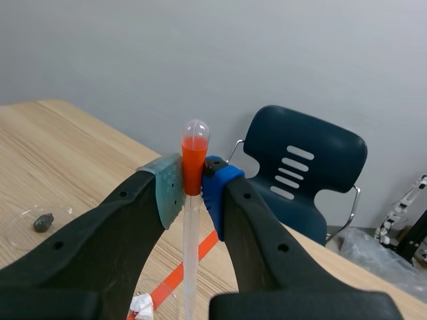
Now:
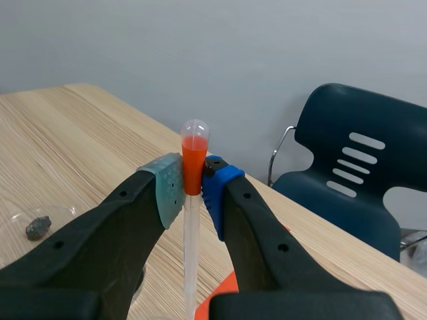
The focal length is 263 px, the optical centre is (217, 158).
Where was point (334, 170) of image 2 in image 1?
[276, 177]
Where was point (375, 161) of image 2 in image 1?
[307, 169]
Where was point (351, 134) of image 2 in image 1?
[288, 147]
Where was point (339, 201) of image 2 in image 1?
[280, 203]
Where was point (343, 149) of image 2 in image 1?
[283, 159]
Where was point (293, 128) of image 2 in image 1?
[242, 141]
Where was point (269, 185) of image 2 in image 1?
hidden
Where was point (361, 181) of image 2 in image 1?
[298, 186]
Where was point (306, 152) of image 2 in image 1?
[253, 162]
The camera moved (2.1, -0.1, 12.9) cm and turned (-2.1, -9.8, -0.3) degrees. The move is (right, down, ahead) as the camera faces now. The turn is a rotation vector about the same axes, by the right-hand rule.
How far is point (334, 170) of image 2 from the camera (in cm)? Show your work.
In image 1: (276, 177)
Lens distortion: small
Without the rotation = (276, 177) rotated by (2.1, 9.8, 0.3) degrees = (325, 169)
Disparity in x = 325 - 334 = -9 px, too small to triangulate
Depth by eye ≈ 90.2 cm
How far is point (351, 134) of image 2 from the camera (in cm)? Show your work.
In image 1: (288, 147)
Lens distortion: small
Without the rotation = (288, 147) rotated by (2.1, 9.8, 0.3) degrees = (339, 137)
Disparity in x = 339 - 351 = -12 px
Pixels from centre = 339 - 217 = 122 px
Depth = (focal length × move right - pixels from centre × move ahead) / disparity = (263 × 2.1 - 122 × 12.9) / (-12) = (552.3 - 1573.8) / (-12) = -1021.5 / (-12) = 85.1 cm
